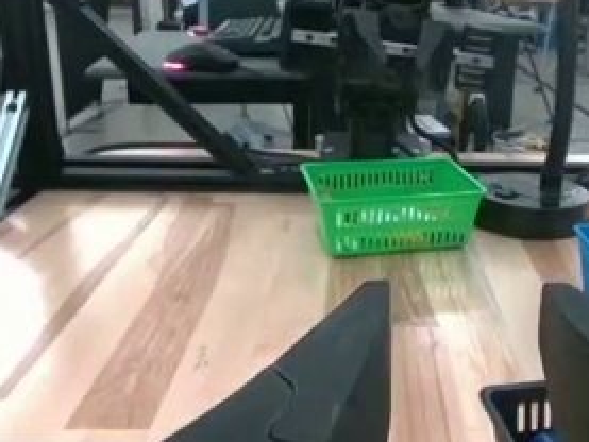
Determine whether pixel <83, 194> or pixel <37, 411> is closer to the camera.
a. pixel <83, 194>
b. pixel <37, 411>
b. pixel <37, 411>
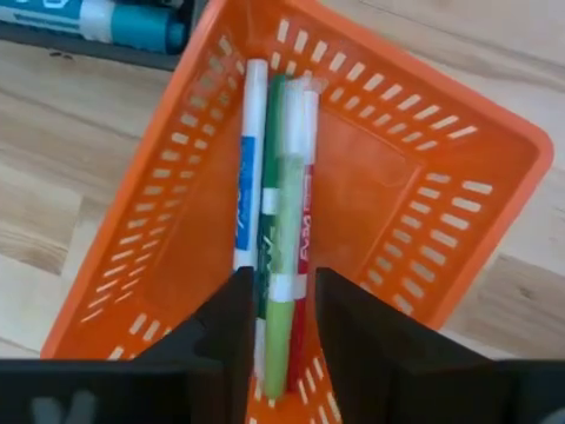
Determine whether pixel <199, 26> or pixel <476, 284> is closer to the camera.
a. pixel <476, 284>
b. pixel <199, 26>
b. pixel <199, 26>
